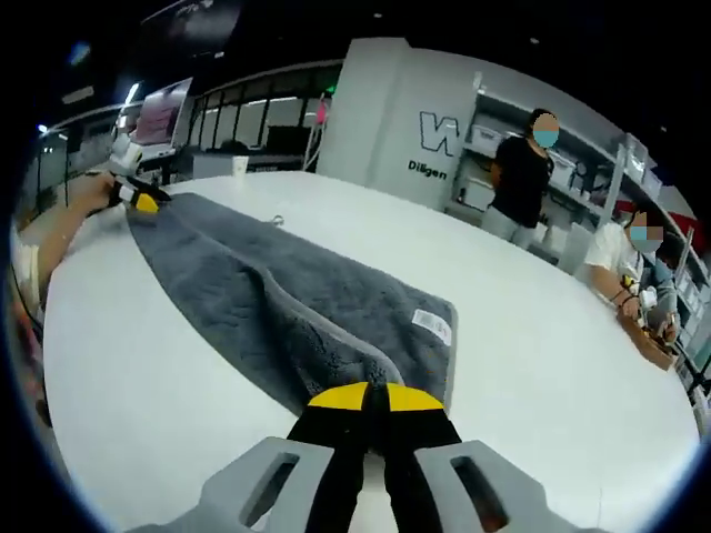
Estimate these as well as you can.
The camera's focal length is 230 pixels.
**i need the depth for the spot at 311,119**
roughly 3.123 m

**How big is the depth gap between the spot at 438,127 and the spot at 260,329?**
roughly 1.979 m

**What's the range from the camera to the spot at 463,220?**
roughly 2.127 m

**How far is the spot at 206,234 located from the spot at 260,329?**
roughly 0.239 m

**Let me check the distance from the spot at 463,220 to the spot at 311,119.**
roughly 2.897 m

